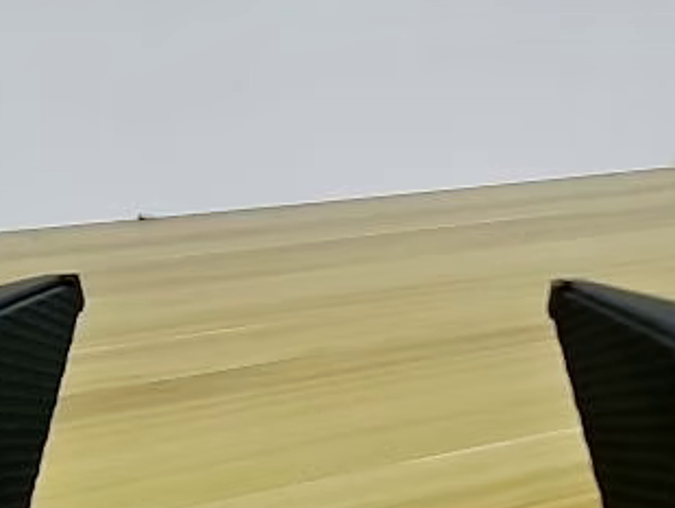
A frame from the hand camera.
Of the spot at pixel <510, 269> and the spot at pixel <543, 467>, the one in front from the camera's view is the spot at pixel <543, 467>.
The spot at pixel <255, 352> sits 39.8 centimeters from the camera.
Between the spot at pixel <543, 467> and the spot at pixel <654, 173>, the distance is 77.1 centimeters.
